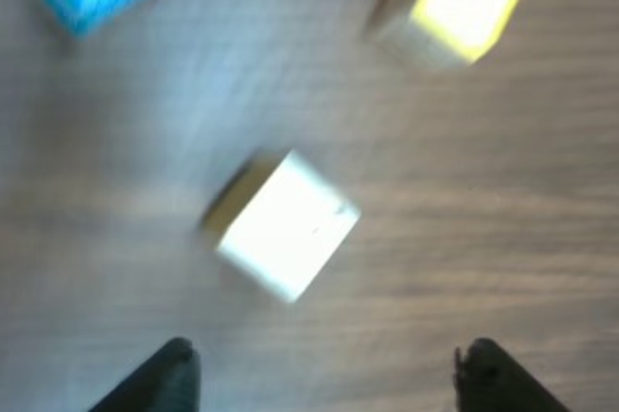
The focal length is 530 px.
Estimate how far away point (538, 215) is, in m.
0.230
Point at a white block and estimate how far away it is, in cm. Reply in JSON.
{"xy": [280, 220], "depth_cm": 15.4}
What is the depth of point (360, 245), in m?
0.199
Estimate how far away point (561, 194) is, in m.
0.234
